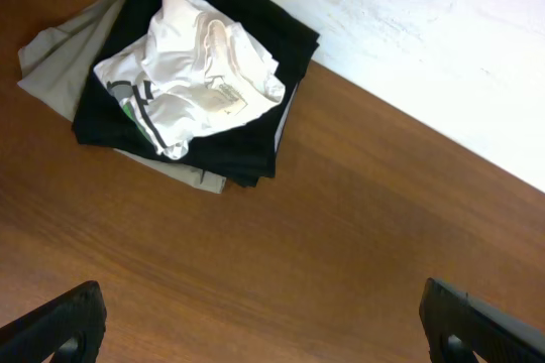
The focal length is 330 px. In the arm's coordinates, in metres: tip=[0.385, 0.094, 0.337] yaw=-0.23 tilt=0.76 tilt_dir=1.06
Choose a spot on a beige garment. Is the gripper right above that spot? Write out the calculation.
Beige garment: at (57, 56)
Where the gripper would land: (192, 277)
Offset right in the image ~ -0.189 m
Offset up in the image ~ 0.263 m
Image right, in the arm's axes = (cos(yaw), sin(yaw)) = (cos(-0.23), sin(-0.23)) = (0.974, -0.228)
Image up, in the arm's axes = (-sin(yaw), cos(yaw)) = (0.228, 0.974)
Move = offset right * image right + offset up * image up = -0.189 * (0.974, -0.228) + 0.263 * (0.228, 0.974) = (-0.124, 0.299) m
New position = tip + move = (0.385, 0.094) + (-0.124, 0.299) = (0.261, 0.393) m
Distance to move = sqrt((-0.124)**2 + 0.299**2) = 0.324 m
Lined up (within 0.02 m)? 0.324 >= 0.02, so no
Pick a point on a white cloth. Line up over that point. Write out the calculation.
White cloth: at (194, 85)
Where the gripper would land: (192, 277)
Offset right in the image ~ -0.019 m
Offset up in the image ~ 0.235 m
Image right, in the arm's axes = (cos(yaw), sin(yaw)) = (cos(-0.23), sin(-0.23)) = (0.974, -0.228)
Image up, in the arm's axes = (-sin(yaw), cos(yaw)) = (0.228, 0.974)
Move = offset right * image right + offset up * image up = -0.019 * (0.974, -0.228) + 0.235 * (0.228, 0.974) = (0.035, 0.233) m
New position = tip + move = (0.385, 0.094) + (0.035, 0.233) = (0.420, 0.327) m
Distance to move = sqrt(0.035**2 + 0.233**2) = 0.236 m
Lined up before moving (within 0.02 m)? 0.236 >= 0.02, so no
